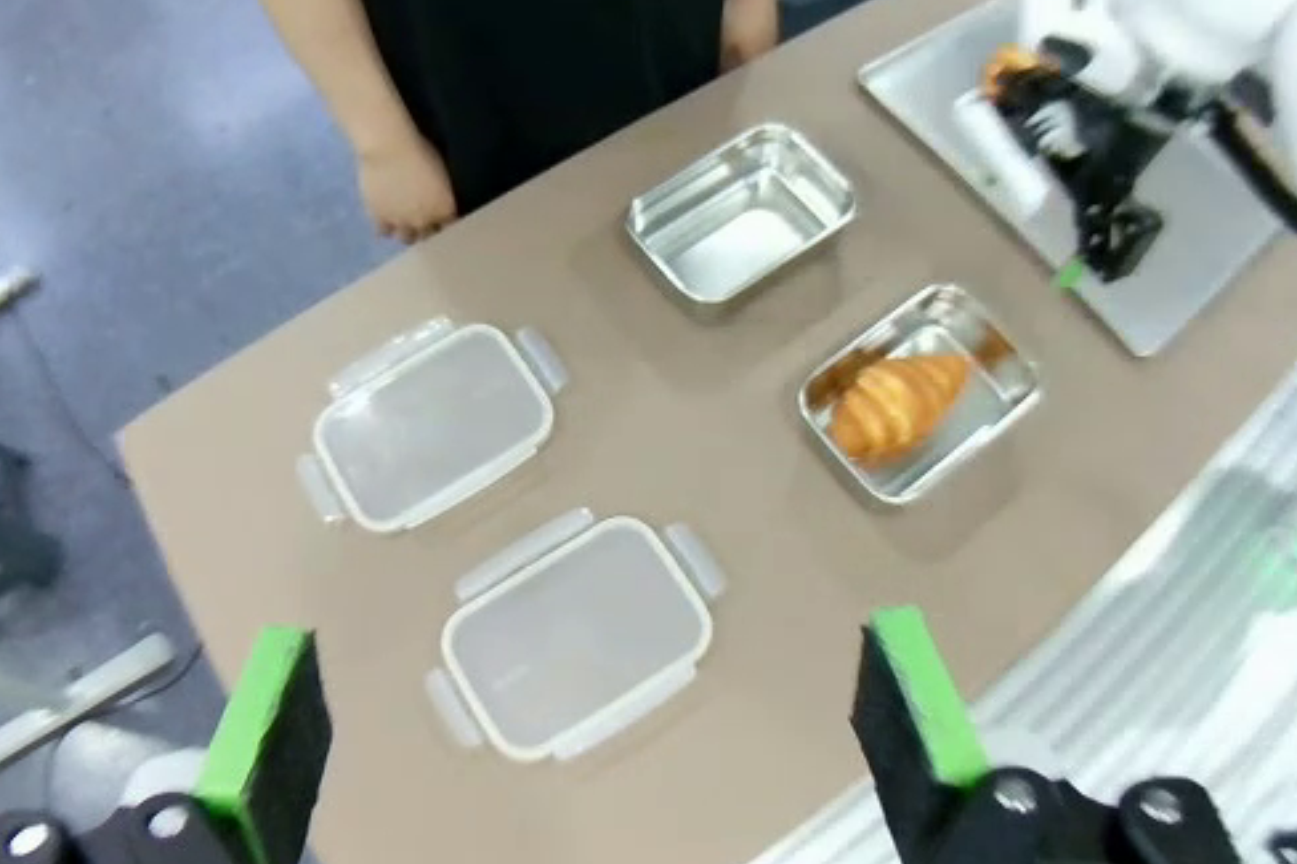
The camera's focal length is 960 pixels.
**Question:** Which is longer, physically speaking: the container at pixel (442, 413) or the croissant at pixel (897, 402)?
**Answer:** container

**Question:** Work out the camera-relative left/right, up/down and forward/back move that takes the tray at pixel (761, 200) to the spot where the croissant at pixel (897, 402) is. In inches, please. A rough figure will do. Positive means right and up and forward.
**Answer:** (+3, -7, -6)

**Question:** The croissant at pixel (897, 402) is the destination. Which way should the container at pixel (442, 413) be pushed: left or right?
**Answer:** right

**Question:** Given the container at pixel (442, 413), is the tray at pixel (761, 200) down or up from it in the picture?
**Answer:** up

